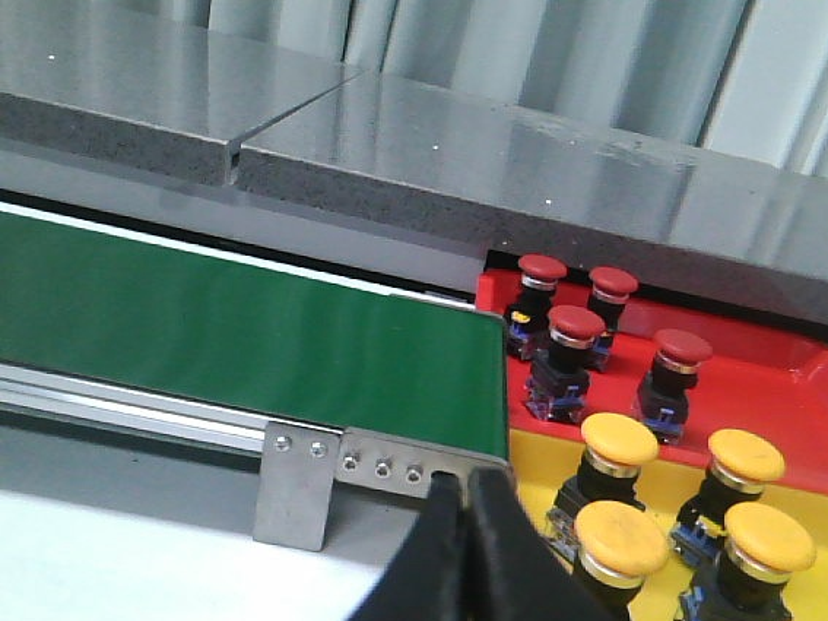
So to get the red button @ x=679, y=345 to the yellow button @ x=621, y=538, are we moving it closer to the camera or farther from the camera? closer
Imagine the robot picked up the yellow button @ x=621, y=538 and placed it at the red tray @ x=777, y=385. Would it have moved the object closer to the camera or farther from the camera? farther
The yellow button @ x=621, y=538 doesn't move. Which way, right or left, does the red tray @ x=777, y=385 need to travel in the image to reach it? left
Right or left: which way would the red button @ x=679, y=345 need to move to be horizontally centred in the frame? left
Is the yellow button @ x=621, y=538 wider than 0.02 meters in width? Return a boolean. true
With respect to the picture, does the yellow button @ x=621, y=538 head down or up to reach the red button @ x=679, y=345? up
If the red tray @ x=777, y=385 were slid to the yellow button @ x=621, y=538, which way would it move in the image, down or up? down
